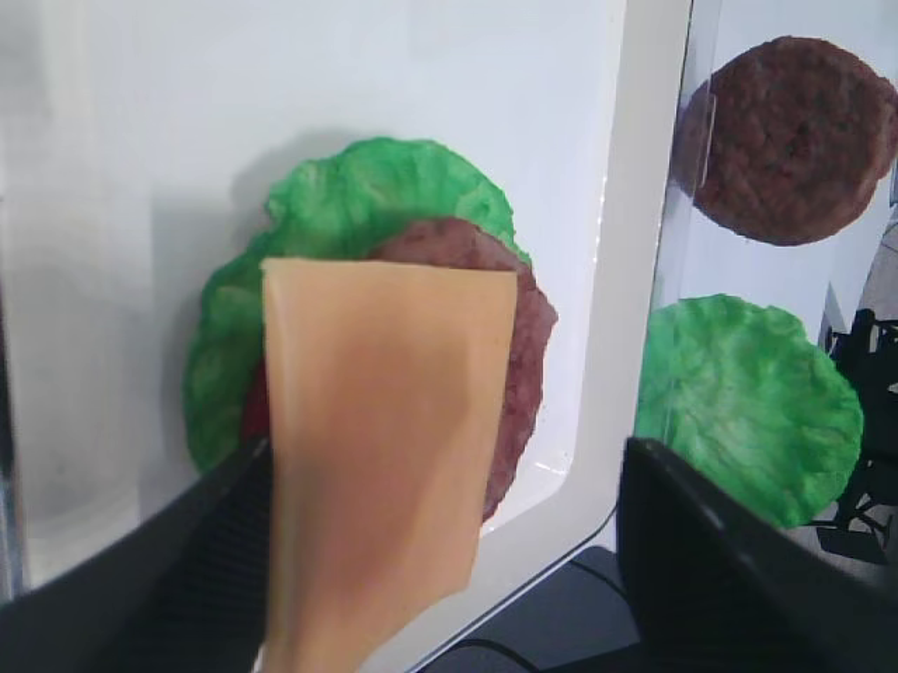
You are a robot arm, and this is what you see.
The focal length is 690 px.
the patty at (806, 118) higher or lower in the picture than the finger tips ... Higher
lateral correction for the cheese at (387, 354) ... Left
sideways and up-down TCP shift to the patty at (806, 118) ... Right by 0.15 metres, then up by 0.04 metres
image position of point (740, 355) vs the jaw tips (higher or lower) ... Higher
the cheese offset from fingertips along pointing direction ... 0.02 metres
